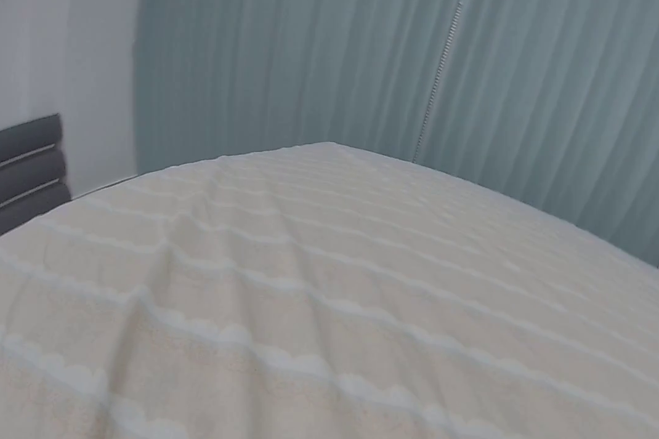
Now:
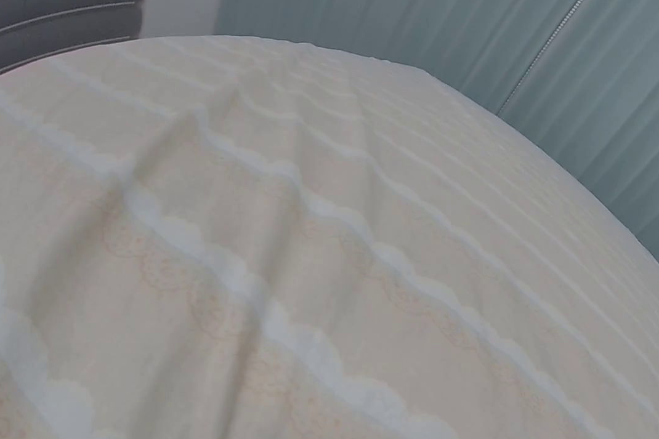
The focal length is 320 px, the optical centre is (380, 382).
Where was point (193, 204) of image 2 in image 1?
[171, 401]
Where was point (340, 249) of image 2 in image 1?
[306, 399]
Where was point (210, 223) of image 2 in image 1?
[192, 417]
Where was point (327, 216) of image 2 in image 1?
[286, 368]
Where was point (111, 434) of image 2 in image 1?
out of view
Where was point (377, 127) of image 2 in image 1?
[305, 238]
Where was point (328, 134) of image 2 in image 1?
[263, 270]
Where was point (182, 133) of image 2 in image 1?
[136, 321]
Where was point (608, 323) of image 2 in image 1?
[568, 344]
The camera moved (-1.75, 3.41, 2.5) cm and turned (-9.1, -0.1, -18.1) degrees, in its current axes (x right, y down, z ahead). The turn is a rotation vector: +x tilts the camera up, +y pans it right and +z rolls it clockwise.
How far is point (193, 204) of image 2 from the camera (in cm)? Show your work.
Match in image 1: (171, 401)
Lens distortion: too large to triangulate
Depth: about 12.3 cm
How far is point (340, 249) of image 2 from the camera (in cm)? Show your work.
Match in image 1: (306, 399)
Lens distortion: too large to triangulate
Depth: about 14.9 cm
